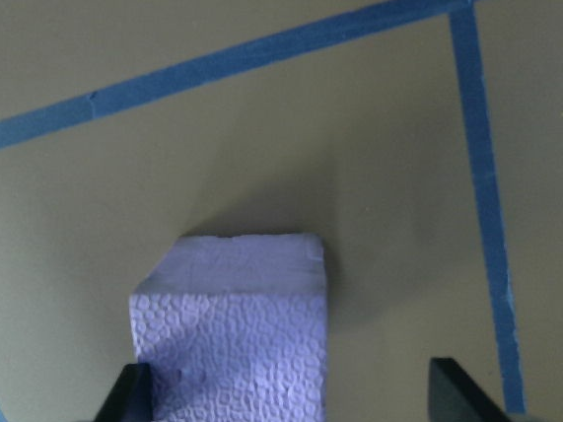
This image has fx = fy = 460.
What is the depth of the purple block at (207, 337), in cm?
14.0
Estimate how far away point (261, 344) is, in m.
0.137
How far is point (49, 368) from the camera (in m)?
0.206
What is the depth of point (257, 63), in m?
0.171
